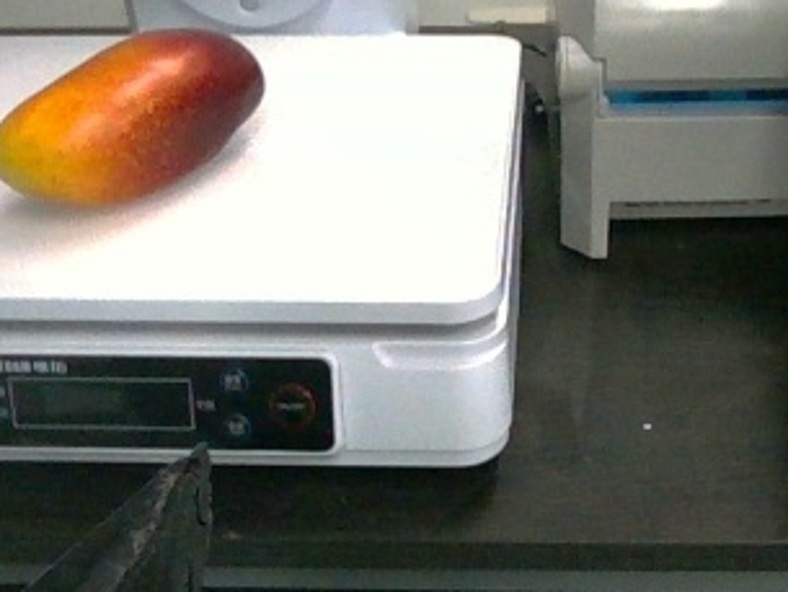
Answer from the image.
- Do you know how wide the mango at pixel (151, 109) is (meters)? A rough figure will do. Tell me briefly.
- In reality, the mango at pixel (151, 109) is 0.06 m wide.
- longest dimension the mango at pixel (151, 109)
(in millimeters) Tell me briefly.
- The maximum extent of the mango at pixel (151, 109) is roughly 111 mm.
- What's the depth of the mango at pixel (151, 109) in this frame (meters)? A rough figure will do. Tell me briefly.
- In camera coordinates, the mango at pixel (151, 109) has a depth of 0.41 m.
